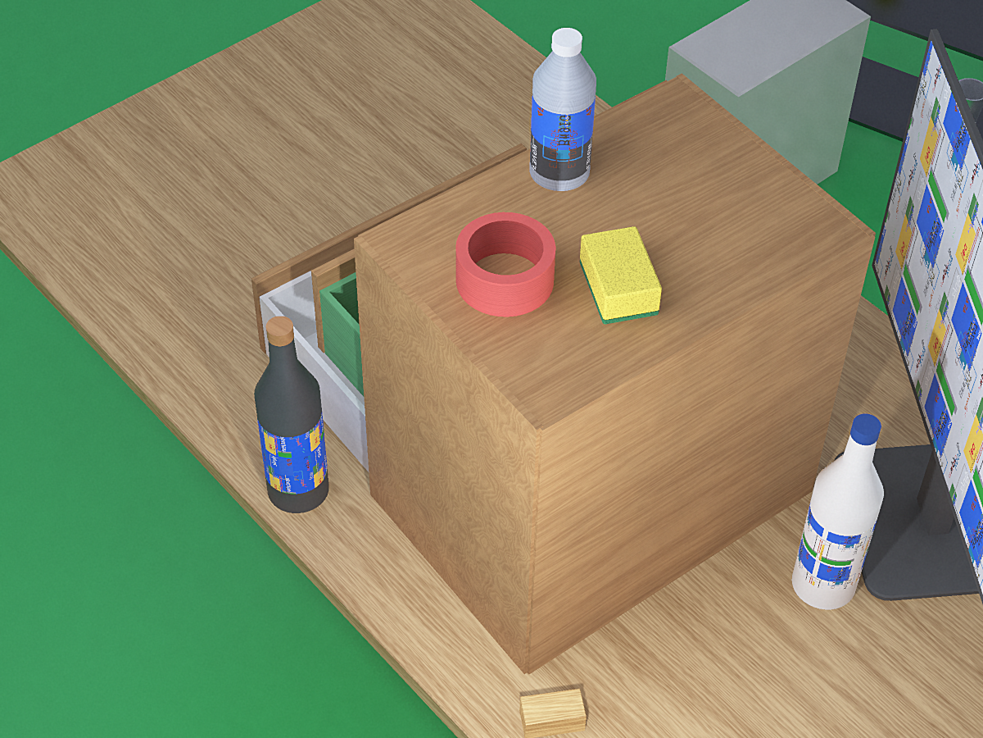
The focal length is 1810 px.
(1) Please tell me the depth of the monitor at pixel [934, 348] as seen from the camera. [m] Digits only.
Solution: 2.09
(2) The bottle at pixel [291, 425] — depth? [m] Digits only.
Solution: 2.08
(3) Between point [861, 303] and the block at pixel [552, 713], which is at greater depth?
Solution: point [861, 303]
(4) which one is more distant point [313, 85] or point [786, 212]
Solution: point [313, 85]
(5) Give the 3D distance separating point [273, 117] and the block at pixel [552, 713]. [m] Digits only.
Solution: 1.08
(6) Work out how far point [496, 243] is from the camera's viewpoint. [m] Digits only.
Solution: 1.87
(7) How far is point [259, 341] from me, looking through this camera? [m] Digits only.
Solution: 2.39
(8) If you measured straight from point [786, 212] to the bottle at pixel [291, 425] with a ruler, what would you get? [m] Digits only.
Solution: 0.61
